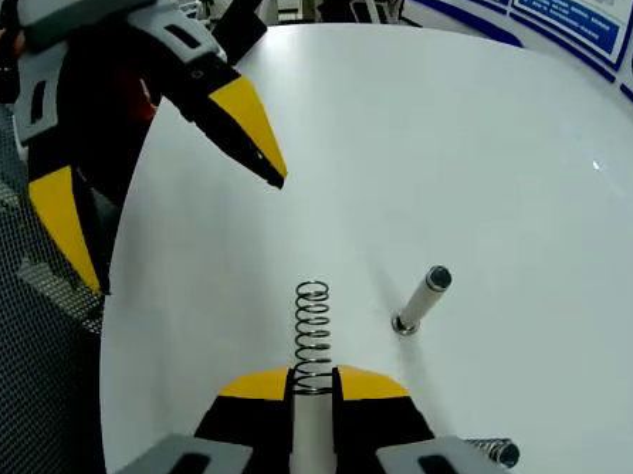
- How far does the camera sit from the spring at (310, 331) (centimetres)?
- about 16.3cm
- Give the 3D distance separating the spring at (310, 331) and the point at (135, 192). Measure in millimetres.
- about 193mm
